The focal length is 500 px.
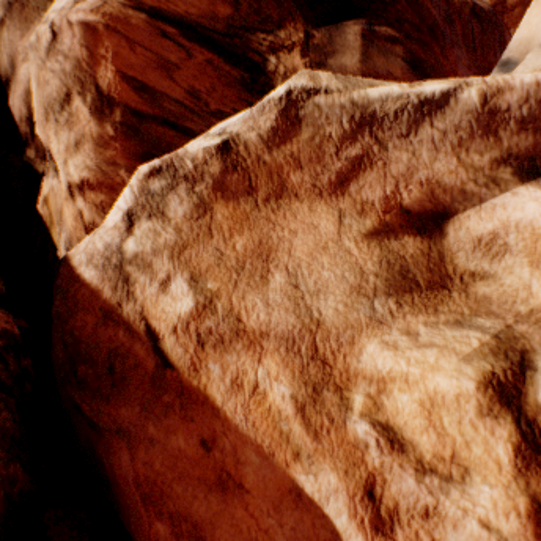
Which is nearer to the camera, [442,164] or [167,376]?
[442,164]

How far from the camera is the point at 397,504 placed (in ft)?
14.3

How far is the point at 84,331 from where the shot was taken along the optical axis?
5.31 m

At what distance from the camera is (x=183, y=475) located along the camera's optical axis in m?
4.95

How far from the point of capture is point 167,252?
17.4ft

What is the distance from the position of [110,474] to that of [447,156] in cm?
462

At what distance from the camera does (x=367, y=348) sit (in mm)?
4752

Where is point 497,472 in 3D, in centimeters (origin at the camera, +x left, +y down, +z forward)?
(-190, 168, 412)

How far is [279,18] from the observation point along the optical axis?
976 cm

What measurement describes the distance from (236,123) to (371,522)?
13.6 ft

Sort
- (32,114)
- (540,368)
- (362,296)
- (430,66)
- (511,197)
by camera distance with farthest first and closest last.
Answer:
(32,114)
(430,66)
(362,296)
(511,197)
(540,368)

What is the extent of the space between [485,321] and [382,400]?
1.16 metres

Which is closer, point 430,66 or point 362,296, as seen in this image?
point 362,296

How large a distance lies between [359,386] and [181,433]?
1.79 meters

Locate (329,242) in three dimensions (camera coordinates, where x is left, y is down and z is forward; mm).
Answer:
(-619, -285, 5126)

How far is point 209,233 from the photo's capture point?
17.4 ft

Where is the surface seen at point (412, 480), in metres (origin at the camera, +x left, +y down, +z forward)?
(-1.24, 1.81, 4.32)

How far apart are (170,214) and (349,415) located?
274cm

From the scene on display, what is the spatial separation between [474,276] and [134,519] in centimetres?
411

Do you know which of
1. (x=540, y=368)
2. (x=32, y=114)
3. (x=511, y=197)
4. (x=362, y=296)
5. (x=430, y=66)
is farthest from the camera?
(x=32, y=114)

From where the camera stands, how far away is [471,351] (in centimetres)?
430

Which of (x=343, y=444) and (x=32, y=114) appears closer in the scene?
(x=343, y=444)

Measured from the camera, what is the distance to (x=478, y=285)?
4.58 m
